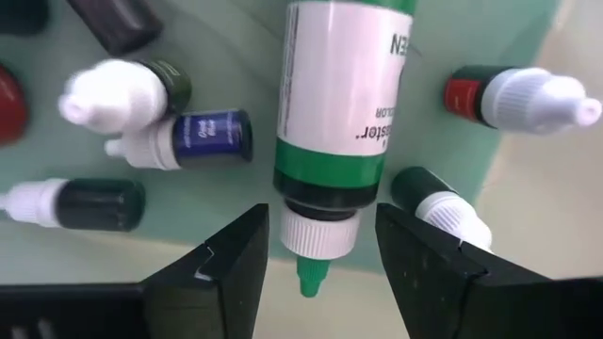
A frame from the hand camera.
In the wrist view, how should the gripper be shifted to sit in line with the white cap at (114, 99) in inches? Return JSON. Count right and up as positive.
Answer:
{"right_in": -2.1, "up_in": 1.8}
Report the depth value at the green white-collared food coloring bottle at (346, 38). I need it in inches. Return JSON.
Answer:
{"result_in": 2.9}
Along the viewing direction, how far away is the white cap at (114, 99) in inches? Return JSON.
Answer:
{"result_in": 2.8}
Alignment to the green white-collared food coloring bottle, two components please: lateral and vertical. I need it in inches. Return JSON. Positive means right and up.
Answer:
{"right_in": 0.0, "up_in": 2.3}
